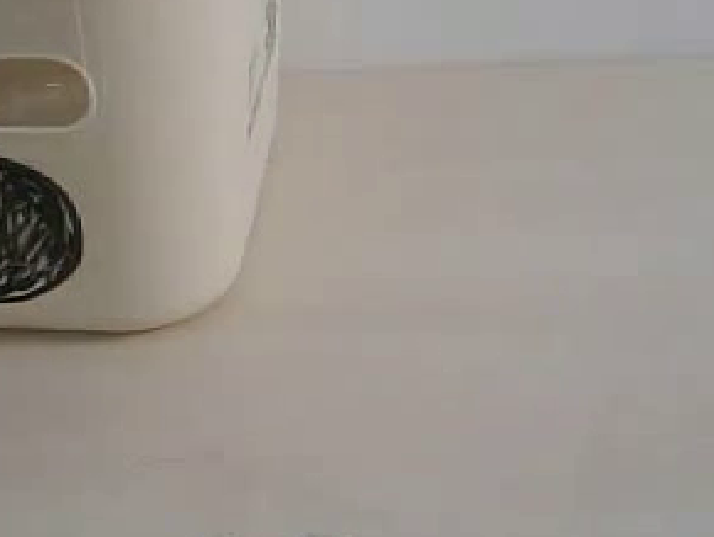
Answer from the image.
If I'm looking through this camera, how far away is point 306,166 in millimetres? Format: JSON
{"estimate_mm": 591}
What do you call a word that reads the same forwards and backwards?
A palindrome.
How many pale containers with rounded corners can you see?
There is one, partly in view.
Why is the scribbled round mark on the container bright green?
It's actually black, not green.
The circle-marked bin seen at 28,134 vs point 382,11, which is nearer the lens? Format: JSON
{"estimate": "circle-marked bin seen at 28,134"}
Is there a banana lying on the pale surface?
No, there isn't.
